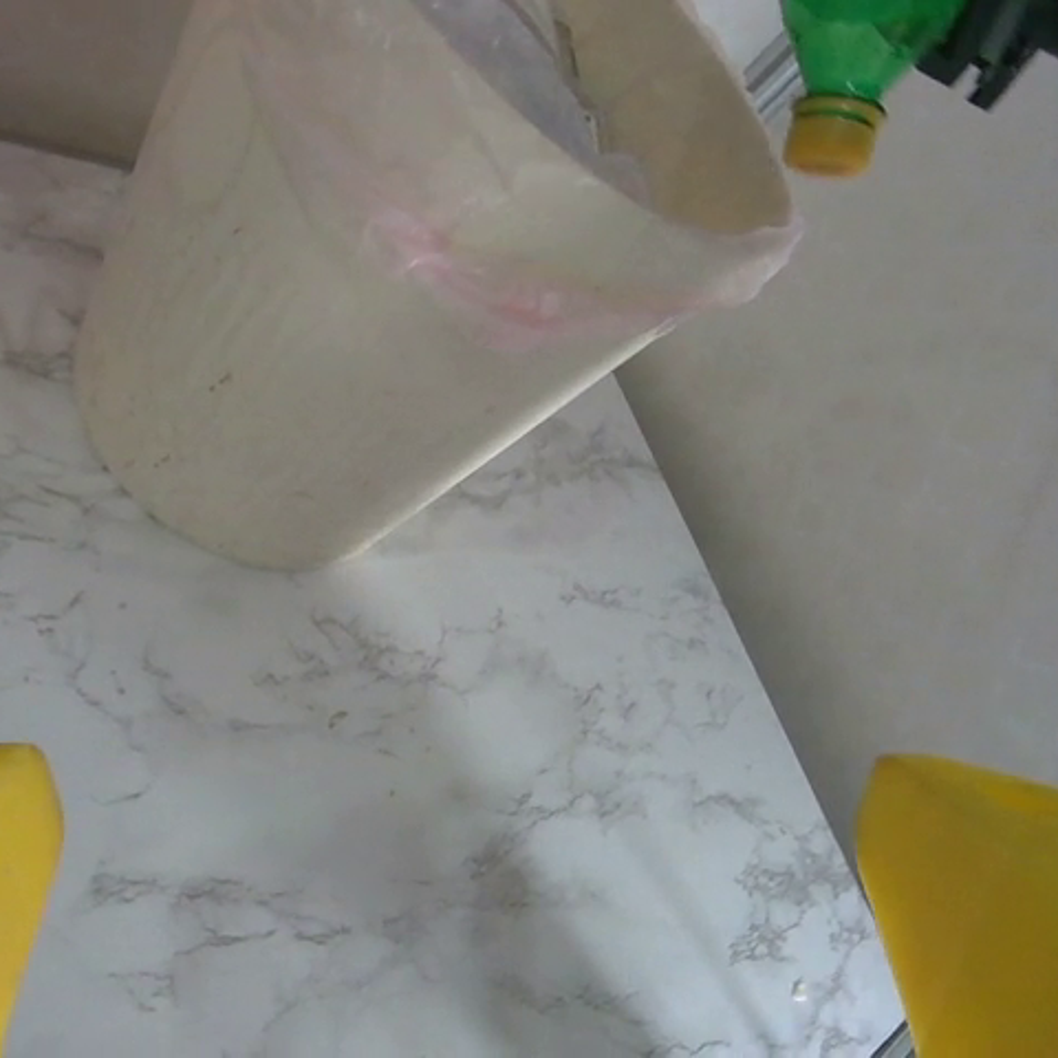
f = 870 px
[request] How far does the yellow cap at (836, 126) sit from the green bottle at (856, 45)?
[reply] 2.6 centimetres
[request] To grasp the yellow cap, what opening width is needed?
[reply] 2.9 centimetres
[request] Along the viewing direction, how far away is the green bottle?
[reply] 29.3 centimetres
